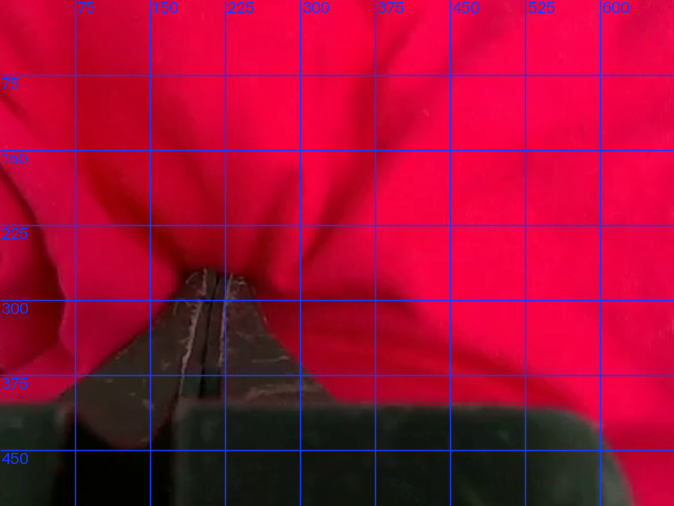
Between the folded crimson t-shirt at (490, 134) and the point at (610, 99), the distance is 0.032 meters.
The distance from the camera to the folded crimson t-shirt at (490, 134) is 0.155 meters.
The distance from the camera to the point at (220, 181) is 0.133 meters.
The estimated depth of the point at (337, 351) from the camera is 0.144 meters.
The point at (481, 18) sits 0.163 meters from the camera.
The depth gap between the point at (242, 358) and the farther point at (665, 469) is 0.055 meters.
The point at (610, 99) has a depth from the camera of 0.165 meters.
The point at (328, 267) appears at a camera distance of 0.139 meters.
